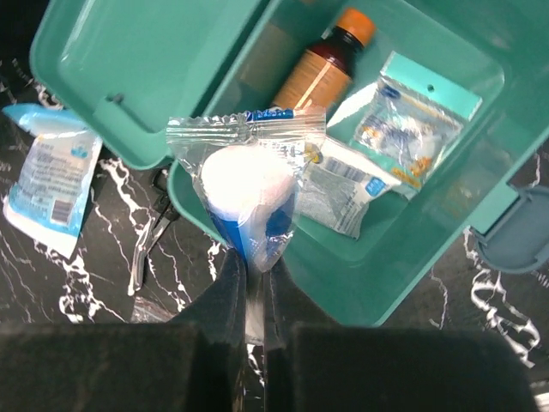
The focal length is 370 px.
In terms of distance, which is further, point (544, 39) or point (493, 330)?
point (493, 330)

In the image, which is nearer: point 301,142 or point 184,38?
point 301,142

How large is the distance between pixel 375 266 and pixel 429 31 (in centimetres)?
19.1

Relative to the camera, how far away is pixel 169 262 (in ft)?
1.236

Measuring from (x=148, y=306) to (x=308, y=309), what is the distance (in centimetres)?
34.2

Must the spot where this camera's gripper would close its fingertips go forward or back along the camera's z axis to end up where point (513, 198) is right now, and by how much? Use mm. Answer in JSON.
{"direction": "forward", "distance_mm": 45}

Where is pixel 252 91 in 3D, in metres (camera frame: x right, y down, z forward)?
(-0.015, -0.079, 0.256)

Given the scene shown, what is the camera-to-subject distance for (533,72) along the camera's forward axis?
0.858ft

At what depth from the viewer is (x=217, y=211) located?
113mm

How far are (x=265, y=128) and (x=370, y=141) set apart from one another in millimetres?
216

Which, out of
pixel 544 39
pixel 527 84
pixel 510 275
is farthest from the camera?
pixel 510 275

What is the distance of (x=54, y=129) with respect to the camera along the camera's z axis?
33.1 centimetres

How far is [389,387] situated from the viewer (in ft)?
0.100

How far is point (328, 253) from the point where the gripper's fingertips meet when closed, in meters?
0.194

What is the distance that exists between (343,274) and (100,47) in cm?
26.3

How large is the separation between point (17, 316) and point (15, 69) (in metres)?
0.281

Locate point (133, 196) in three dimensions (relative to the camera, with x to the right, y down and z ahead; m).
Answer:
(-0.144, -0.009, 0.374)

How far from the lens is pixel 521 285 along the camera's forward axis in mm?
317

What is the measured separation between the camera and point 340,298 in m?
0.259

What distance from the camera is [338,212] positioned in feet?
1.007

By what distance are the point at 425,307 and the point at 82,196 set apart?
0.348m

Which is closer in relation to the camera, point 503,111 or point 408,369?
point 408,369

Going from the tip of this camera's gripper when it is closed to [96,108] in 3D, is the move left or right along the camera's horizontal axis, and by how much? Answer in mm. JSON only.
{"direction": "left", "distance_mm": 125}

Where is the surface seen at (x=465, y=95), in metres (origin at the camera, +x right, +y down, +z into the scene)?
(0.150, -0.087, 0.296)

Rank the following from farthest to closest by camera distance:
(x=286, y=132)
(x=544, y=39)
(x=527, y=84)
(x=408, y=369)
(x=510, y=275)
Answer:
(x=510, y=275) → (x=527, y=84) → (x=544, y=39) → (x=286, y=132) → (x=408, y=369)

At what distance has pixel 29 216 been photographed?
0.379 metres

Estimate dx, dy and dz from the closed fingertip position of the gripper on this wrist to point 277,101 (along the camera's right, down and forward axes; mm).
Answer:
(9, -101, 141)
